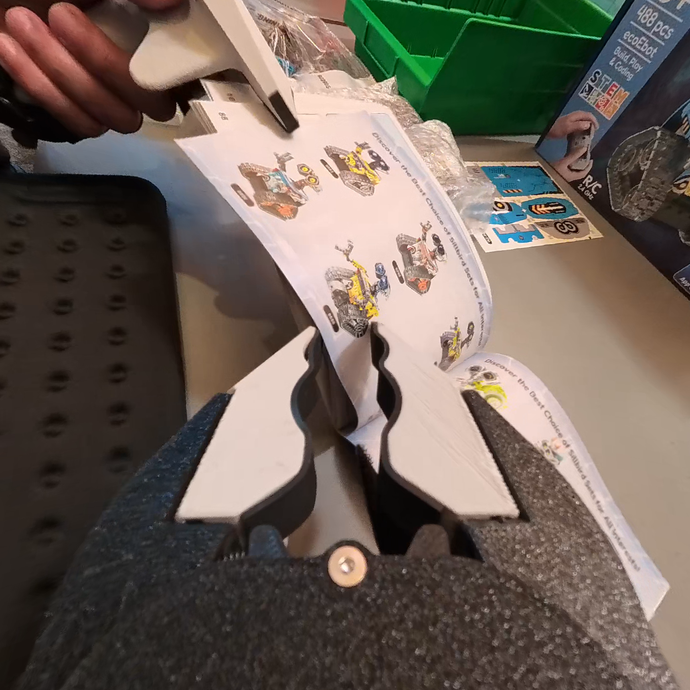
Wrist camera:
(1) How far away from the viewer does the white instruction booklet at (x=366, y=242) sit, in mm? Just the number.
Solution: 155
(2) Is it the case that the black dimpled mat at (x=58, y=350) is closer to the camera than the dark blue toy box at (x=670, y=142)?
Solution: Yes
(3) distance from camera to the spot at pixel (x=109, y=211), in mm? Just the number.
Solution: 208
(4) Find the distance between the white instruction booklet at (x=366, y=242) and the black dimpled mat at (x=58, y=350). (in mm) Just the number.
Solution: 157
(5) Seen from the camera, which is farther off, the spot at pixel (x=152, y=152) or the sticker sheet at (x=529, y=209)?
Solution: sticker sheet at (x=529, y=209)
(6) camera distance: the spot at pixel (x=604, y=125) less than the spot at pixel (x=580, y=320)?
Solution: No
